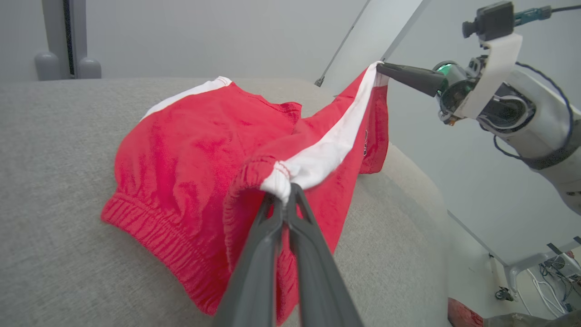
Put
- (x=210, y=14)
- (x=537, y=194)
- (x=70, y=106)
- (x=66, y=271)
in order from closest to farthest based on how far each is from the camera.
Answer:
(x=66, y=271), (x=70, y=106), (x=210, y=14), (x=537, y=194)

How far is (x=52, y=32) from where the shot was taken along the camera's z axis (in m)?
0.38

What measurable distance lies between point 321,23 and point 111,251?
105.6 cm

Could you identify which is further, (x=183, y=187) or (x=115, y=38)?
(x=115, y=38)

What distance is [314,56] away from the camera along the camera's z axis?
103.6 centimetres

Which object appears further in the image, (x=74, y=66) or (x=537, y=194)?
(x=537, y=194)

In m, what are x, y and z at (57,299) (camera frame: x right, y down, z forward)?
(-0.125, 0.069, 0.111)

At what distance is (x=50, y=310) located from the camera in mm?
106

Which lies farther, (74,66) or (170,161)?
(74,66)

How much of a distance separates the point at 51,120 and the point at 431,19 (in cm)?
114.1

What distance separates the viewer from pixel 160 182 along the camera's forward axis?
0.520 feet

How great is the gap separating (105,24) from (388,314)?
687mm

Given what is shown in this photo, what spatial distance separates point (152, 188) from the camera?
0.15 meters

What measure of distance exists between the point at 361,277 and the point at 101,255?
22.0cm

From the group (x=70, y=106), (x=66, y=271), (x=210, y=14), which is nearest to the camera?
(x=66, y=271)

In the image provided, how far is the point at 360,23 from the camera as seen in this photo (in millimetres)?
1044

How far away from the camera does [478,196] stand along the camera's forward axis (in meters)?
0.99

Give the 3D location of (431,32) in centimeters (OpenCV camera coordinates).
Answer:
(55.7, -55.3, 84.8)

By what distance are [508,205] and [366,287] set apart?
3.745 feet

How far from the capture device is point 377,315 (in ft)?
0.69

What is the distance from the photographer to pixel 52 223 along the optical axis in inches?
5.27

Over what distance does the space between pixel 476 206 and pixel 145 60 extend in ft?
4.54

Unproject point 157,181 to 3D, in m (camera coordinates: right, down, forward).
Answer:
(-0.096, 0.007, 0.159)
